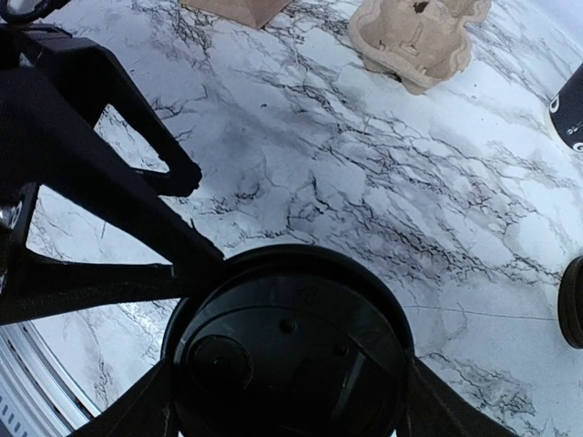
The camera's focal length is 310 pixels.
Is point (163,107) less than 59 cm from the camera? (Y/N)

Y.

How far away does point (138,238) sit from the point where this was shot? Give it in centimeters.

7.2 cm.

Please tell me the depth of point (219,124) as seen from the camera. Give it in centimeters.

24.5 cm.

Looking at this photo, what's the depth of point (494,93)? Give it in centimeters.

25.2 cm.

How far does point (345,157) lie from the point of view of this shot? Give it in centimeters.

23.5 cm.

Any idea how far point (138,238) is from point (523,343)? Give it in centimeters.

28.0 cm.

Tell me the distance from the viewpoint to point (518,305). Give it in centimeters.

20.1 cm.

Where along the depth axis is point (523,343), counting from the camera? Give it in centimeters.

19.2 cm.

